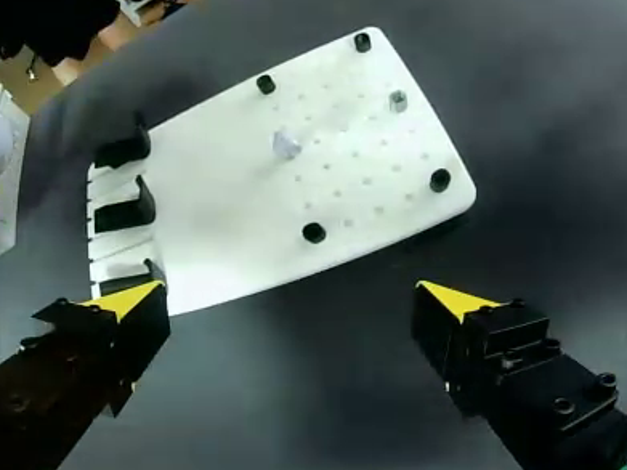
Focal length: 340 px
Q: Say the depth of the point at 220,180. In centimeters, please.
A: I'd estimate 23.3 centimeters.
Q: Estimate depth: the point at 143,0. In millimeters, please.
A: 1399 millimeters, roughly.
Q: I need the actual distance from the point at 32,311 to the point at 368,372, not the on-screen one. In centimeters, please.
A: They're about 34.9 centimeters apart.
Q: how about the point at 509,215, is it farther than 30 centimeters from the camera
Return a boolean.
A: false
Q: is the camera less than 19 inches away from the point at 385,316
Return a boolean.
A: true
